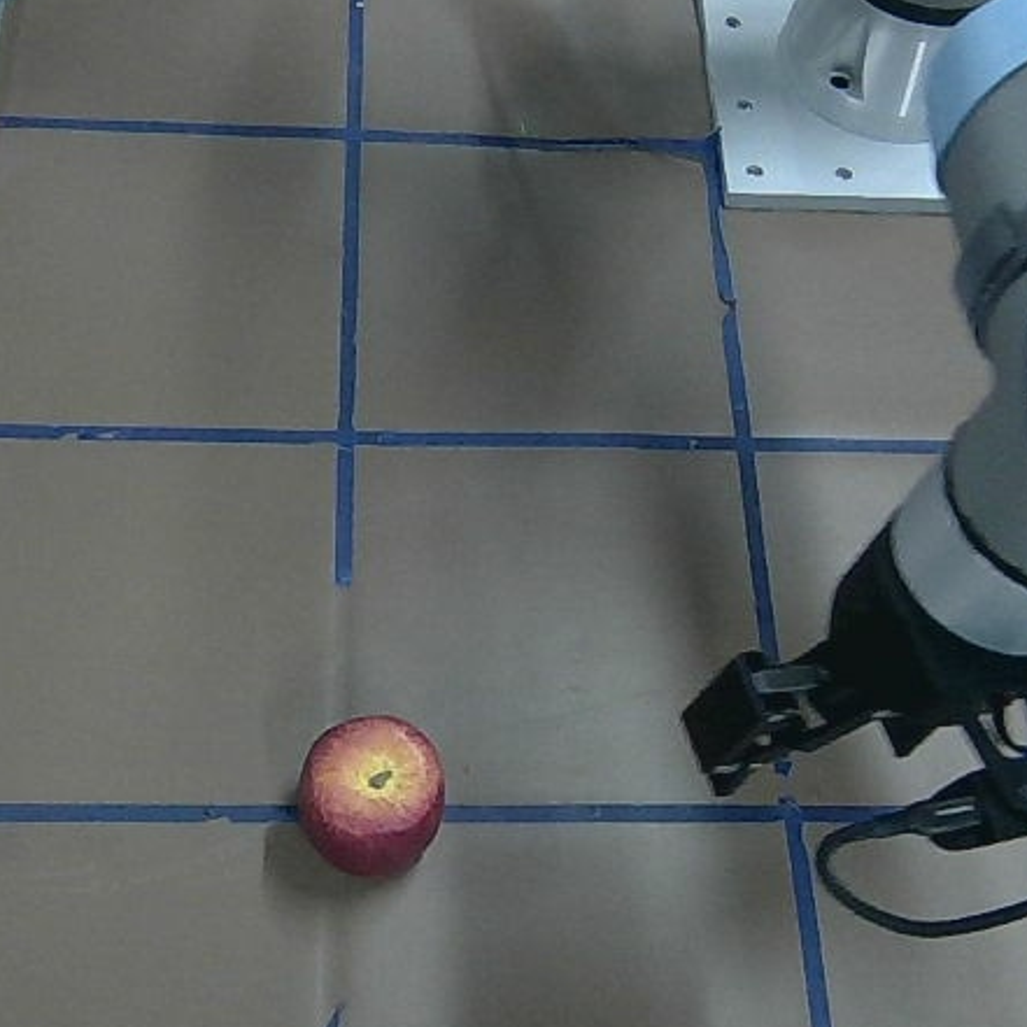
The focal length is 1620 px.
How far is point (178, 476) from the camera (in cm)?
95.0
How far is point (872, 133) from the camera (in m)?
1.09
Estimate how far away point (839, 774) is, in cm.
87.4
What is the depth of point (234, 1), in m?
1.15
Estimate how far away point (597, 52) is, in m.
1.14
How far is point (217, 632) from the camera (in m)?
0.90
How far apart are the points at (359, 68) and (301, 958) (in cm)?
62.1
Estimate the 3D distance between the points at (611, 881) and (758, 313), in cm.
39.4
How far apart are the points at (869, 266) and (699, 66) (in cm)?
20.5
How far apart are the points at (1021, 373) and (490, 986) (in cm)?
44.5
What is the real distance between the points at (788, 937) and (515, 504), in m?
0.29
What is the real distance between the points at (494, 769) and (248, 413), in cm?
27.3
